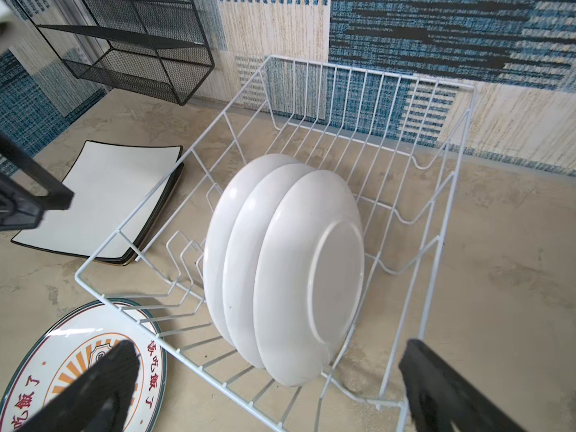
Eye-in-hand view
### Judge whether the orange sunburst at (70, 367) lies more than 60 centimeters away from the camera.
No

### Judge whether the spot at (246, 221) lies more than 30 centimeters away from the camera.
No

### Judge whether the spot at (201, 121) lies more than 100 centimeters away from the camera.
No

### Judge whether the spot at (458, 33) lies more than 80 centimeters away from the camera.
No

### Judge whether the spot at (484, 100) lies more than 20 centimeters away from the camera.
Yes

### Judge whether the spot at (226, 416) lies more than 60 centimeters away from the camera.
No

